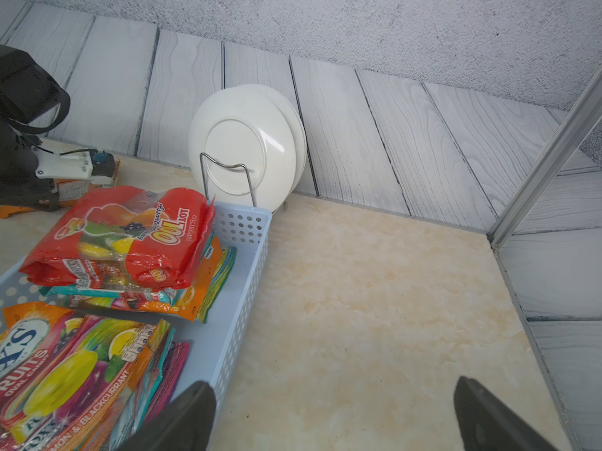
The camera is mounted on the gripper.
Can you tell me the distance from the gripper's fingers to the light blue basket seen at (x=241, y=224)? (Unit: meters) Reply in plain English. The light blue basket seen at (x=241, y=224) sits 0.346 meters from the gripper's fingertips.
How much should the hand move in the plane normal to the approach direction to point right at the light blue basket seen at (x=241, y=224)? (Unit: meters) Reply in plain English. The alignment correction needed for the light blue basket seen at (x=241, y=224) in gripper coordinates is 0.151 meters to the left and 0.069 meters down.
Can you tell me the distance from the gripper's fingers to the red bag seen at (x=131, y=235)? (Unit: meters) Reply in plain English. The red bag seen at (x=131, y=235) sits 0.295 meters from the gripper's fingertips.
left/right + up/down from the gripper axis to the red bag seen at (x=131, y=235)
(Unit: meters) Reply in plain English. In the end effector's frame, pointing the fingers straight at the red bag seen at (x=131, y=235) calls for a shift of 0.227 meters to the left and 0.032 meters down.
